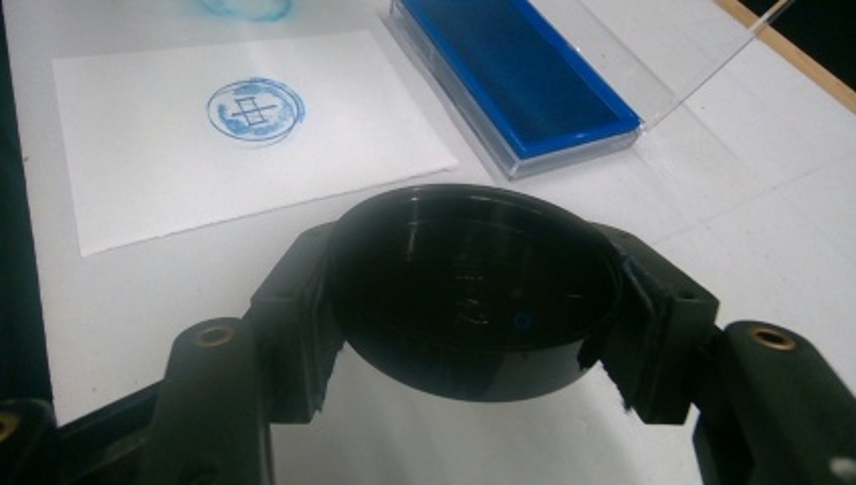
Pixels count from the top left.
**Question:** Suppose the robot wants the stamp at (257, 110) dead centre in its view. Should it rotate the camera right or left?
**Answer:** Left

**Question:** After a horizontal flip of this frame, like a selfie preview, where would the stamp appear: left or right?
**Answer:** Right

